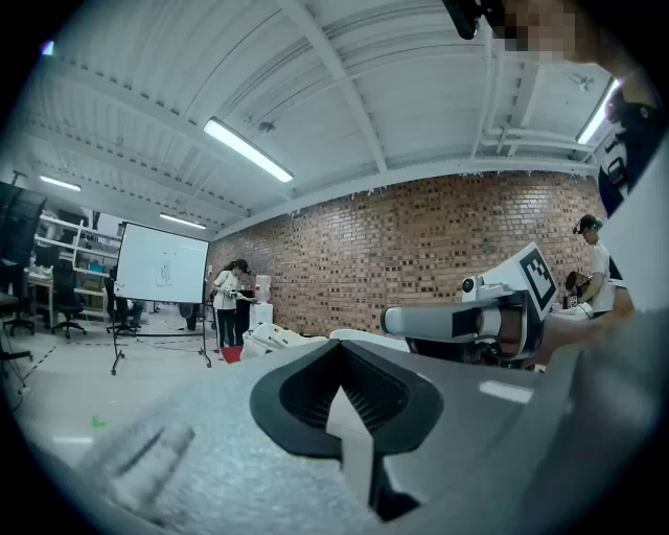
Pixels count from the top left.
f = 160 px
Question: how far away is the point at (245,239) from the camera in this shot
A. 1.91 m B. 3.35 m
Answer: B

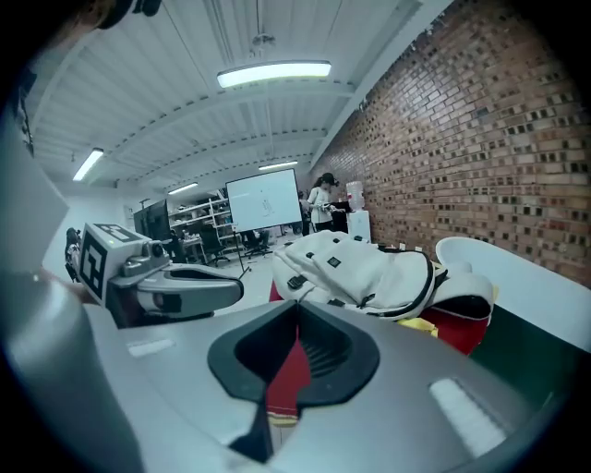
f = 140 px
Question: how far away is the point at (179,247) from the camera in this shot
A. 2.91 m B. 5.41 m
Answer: A

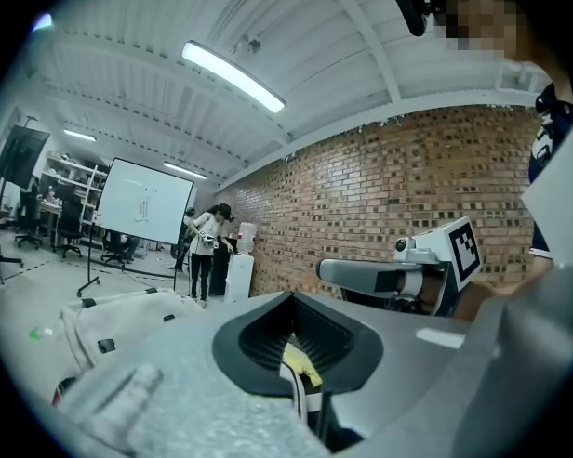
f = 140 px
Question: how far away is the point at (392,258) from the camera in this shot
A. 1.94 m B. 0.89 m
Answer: B

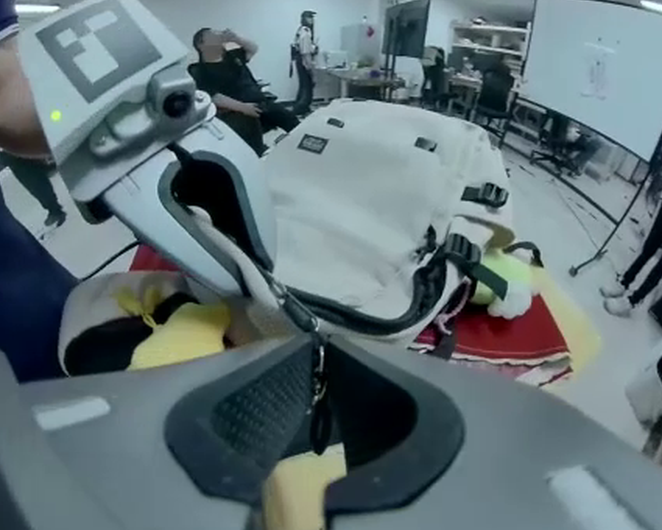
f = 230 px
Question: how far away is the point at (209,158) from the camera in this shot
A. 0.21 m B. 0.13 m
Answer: B

